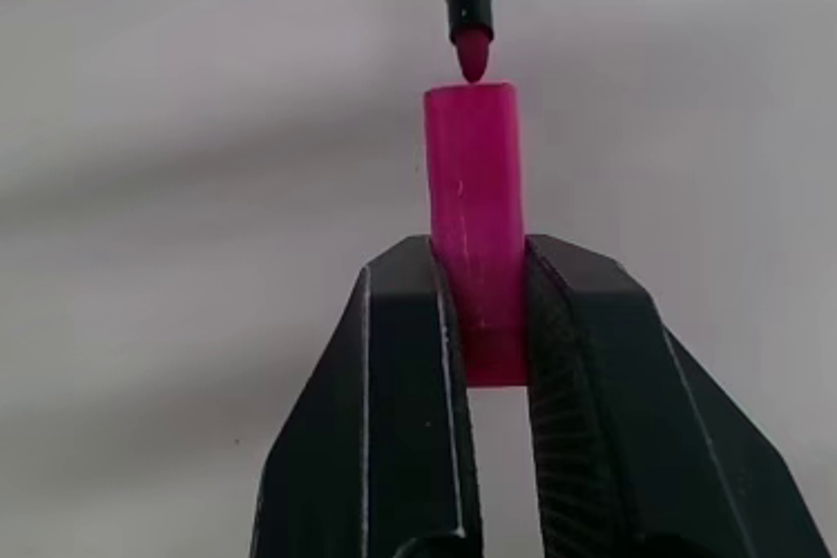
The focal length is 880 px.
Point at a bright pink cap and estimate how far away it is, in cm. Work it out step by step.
Location: (474, 206)
Edges: (469, 84), (487, 384)
Span in pixels = √((487 − 469)² + (384 − 84)²) = 301 px
Actual span ≈ 3.3 cm
Depth = focal length × actual span / span in pixels = 880 × 3.3 / 301 = 9.6 cm
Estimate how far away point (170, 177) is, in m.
0.164
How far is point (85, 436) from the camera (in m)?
0.142
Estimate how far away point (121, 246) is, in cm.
15.7
